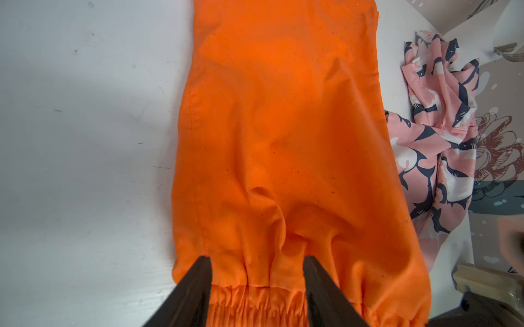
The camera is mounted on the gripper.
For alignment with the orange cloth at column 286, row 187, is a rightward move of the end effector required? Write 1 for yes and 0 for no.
1
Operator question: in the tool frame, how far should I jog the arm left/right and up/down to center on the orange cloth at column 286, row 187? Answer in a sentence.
Shift 1.2 inches to the right and 1.3 inches down.
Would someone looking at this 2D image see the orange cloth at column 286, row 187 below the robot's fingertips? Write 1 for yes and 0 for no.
0.
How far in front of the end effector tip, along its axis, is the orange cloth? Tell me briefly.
The orange cloth: 4.4 inches.
